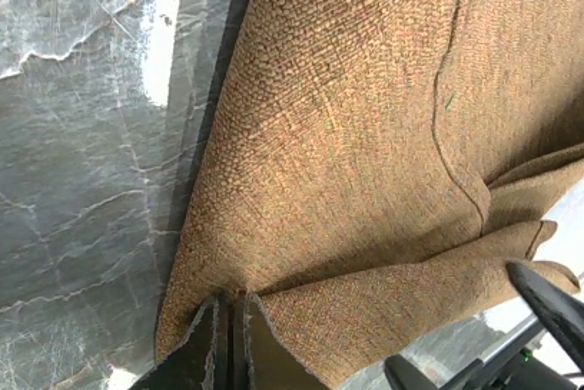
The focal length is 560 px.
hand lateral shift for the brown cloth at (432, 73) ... right by 0.058 meters
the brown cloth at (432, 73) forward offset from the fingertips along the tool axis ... 0.059 meters
